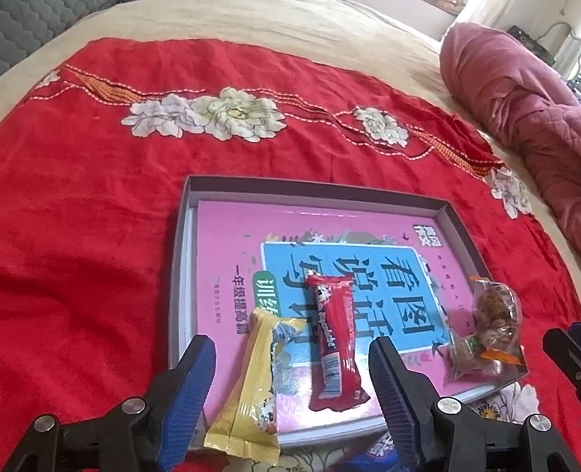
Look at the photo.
The spot at [435, 138] is at a depth of 505 mm.
Weighing the spot at [349, 154] against the spot at [549, 414] for camera distance, the nearer is the spot at [549, 414].
In this image, the depth of the spot at [294, 1] is roughly 1051 mm.
Of the pair the spot at [430, 131] and the spot at [42, 363], the one farther out is the spot at [430, 131].
The Euclidean distance from the spot at [349, 154] to the spot at [549, 414] measures 394 mm.
The spot at [32, 385] appears at a camera distance of 145 mm.
The distance from the spot at [42, 363] to the spot at [430, 131] is 606 mm.
